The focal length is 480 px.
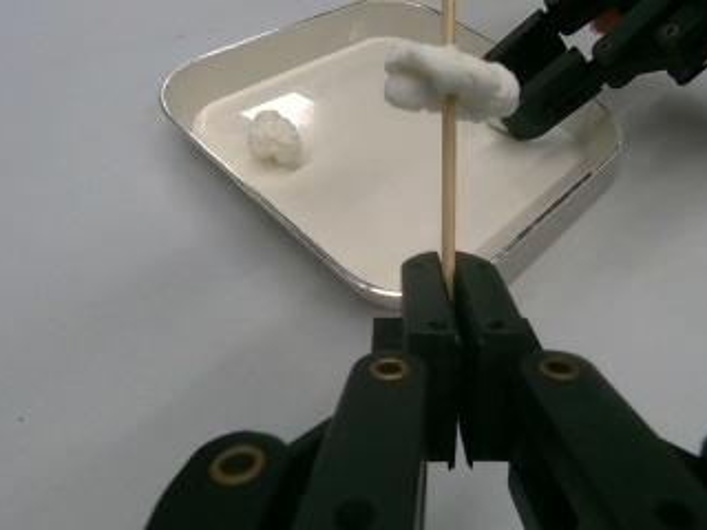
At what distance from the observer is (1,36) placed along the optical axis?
23.7 centimetres

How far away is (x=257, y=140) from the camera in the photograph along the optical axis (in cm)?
18.2

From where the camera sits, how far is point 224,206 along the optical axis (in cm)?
17.9

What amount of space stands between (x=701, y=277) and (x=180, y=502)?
0.193 metres

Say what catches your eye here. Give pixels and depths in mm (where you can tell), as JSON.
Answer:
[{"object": "tray", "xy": [182, 87], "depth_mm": 197}, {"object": "thin wooden skewer", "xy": [449, 188]}]

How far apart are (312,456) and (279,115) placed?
0.156 metres

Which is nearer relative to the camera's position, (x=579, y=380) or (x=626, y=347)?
(x=579, y=380)

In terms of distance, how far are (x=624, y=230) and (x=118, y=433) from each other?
0.186m

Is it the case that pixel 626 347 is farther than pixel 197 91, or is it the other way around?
pixel 197 91

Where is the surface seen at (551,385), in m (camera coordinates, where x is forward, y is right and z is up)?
(0.062, 0.026, -0.016)

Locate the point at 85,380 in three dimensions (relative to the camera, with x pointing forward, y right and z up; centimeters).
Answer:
(13.7, -7.3, -3.2)

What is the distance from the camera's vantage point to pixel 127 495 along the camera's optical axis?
119 mm

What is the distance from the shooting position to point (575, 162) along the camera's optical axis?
0.203m

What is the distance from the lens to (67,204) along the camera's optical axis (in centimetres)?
17.5

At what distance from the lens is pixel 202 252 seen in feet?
0.543

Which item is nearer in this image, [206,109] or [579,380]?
[579,380]

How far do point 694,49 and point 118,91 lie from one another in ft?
0.752

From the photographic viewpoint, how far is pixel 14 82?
0.216 metres
